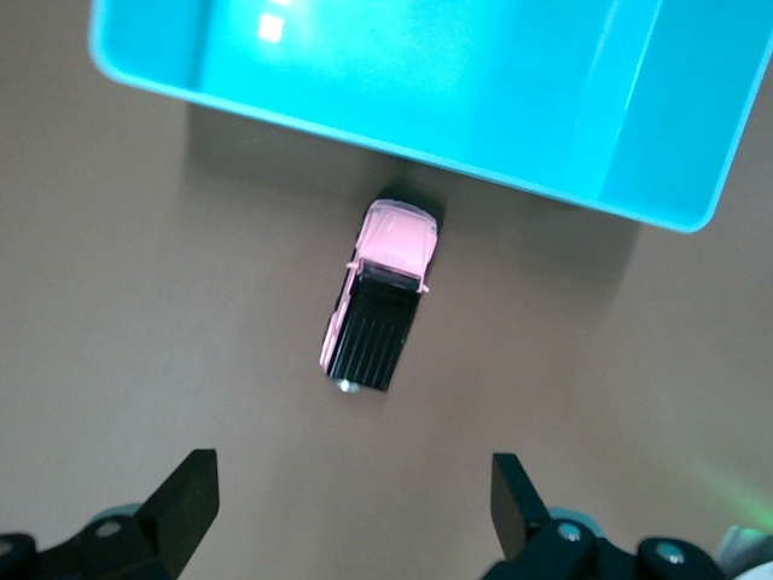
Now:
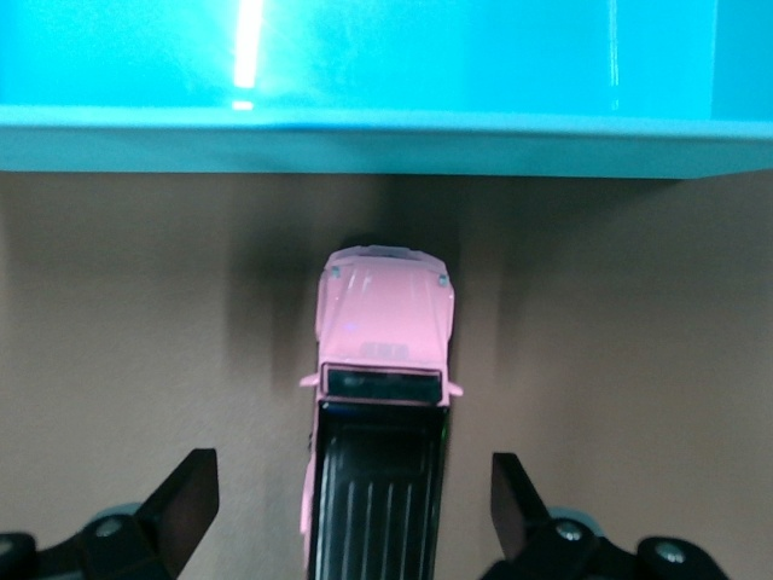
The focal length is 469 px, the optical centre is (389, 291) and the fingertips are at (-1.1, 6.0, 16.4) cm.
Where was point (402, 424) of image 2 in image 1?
[396, 295]
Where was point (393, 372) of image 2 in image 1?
[395, 272]
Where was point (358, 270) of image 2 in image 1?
[389, 213]
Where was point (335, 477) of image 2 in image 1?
[357, 313]
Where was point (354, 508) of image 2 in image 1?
[363, 331]
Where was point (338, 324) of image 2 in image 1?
[372, 240]
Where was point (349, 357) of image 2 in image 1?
[375, 257]
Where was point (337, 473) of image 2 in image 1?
[359, 311]
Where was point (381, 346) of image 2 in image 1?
[392, 256]
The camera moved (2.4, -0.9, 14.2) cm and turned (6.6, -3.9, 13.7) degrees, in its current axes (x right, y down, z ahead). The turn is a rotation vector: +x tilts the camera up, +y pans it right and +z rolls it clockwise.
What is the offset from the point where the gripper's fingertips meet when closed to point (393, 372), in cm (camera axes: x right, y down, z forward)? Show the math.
In image 1: (395, 272)
Lens distortion: small
Without the rotation = (395, 272) rotated by (-6.6, 3.9, -13.7) degrees = (429, 321)
Disparity in y = 321 - 372 = -51 px
Pixels from centre = 321 - 291 = 30 px
Depth = (focal length * move down - pixels from centre * move ahead) / disparity = (469 * (-0.9) - 30 * 14.2) / (-51) = (-422.1 - 426) / (-51) = -848.1 / (-51) = 16.6 cm
Right of the camera = (x - centre x) * depth / focal length = (393 - 389) * 16.6 / 469 = 0.1 cm
Down from the camera = (y - centre y) * depth / focal length = (372 - 291) * 16.6 / 469 = 2.9 cm
Offset = (right, down, depth) - fingertips = (0.1, 2.9, 16.6) - (-1.1, 6.0, 16.4) = (1.2, -3.1, 0.2) cm
Is that point where the fingertips would close? no
